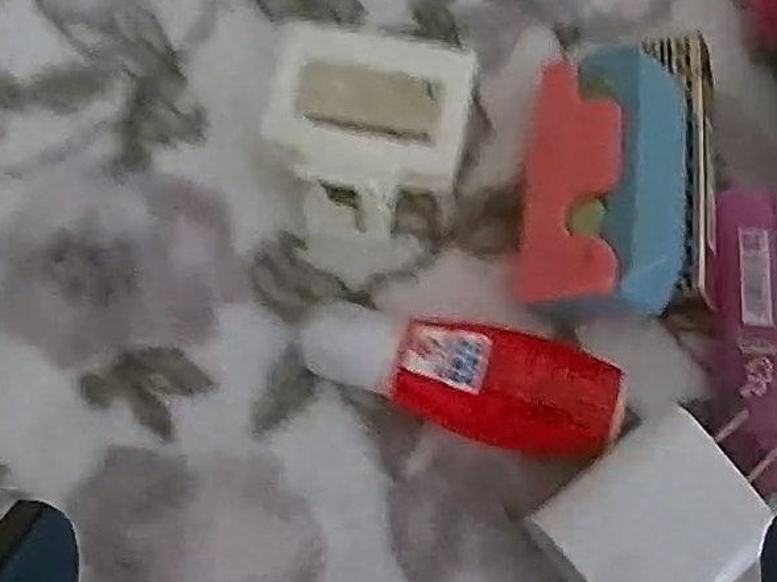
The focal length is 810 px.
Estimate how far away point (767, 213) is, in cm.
20.1
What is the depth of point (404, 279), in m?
0.21
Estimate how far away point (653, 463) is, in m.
0.17
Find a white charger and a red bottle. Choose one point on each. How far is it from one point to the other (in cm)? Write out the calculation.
White charger: pixel (664, 523), depth ≈ 16.0 cm
Red bottle: pixel (524, 392), depth ≈ 17.8 cm
Offset in the image plane ≈ 3.8 cm
Depth offset = 17.8 − 16.0 = 1.8 cm
Distance = √(offset in the image plane² + depth offset²) = √(3.8² + 1.8²) = 4.2 cm
